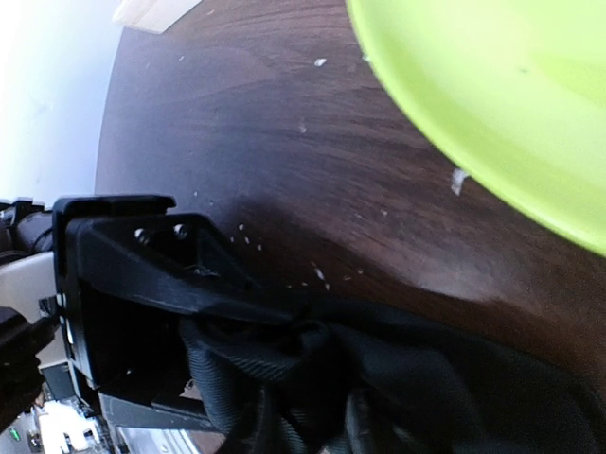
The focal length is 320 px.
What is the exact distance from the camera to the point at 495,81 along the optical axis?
0.192 feet

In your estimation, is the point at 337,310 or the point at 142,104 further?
the point at 142,104

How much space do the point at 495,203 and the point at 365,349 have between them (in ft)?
0.17

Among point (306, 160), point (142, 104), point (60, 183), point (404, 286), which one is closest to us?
point (404, 286)

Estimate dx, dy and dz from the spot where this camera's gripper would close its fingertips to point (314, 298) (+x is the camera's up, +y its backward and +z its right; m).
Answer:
(0.032, -0.007, 0.001)

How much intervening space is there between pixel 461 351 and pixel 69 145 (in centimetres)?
78.2

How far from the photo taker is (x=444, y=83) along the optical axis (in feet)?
0.20

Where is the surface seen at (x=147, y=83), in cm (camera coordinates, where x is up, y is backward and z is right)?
(14.6, -28.2, -16.6)

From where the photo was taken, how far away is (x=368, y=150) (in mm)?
93

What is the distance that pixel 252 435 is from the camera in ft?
0.21

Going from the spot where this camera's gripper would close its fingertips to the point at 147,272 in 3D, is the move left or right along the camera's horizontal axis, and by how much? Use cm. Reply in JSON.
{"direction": "left", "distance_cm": 5.2}

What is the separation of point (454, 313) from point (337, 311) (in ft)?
0.11

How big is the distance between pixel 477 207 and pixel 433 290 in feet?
0.08

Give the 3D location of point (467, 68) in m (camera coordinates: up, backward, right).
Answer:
(0.036, -0.062, 0.037)

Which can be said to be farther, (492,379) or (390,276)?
(390,276)

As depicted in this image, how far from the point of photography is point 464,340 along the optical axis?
69 millimetres

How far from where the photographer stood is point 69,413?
2201 mm

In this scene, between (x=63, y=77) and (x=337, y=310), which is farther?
(x=63, y=77)

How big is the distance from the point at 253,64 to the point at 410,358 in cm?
13.7

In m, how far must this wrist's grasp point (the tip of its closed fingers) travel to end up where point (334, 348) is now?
0.02

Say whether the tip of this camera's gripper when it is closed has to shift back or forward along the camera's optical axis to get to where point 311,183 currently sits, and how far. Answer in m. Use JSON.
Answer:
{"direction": "forward", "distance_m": 0.018}

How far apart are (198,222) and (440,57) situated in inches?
4.45

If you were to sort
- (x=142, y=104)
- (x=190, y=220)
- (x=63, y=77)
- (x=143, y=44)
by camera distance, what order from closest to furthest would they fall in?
1. (x=190, y=220)
2. (x=142, y=104)
3. (x=143, y=44)
4. (x=63, y=77)

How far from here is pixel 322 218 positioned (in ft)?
0.35

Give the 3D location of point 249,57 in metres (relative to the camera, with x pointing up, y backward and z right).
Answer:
(0.082, -0.140, -0.028)

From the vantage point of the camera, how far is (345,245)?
100 mm

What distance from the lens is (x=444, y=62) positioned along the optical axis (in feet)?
0.21
